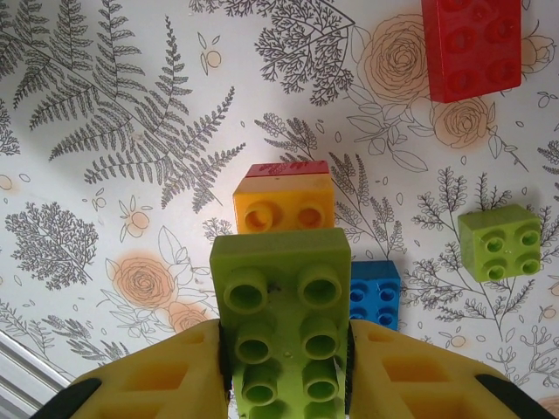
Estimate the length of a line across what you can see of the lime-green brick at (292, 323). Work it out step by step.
Actual span ≈ 3.1 cm
Edge pixels: (221, 323), (348, 323)
Span in pixels = 348 - 221 = 127 px
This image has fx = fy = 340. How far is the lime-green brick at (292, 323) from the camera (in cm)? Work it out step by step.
Depth = focal length · actual span / span in pixels = 340 · 3.1 / 127 = 8.3 cm
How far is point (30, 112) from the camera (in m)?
0.18
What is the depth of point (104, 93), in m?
0.17
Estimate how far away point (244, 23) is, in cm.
15.8
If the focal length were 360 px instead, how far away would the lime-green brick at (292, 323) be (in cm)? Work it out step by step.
Depth = focal length · actual span / span in pixels = 360 · 3.1 / 127 = 8.8 cm
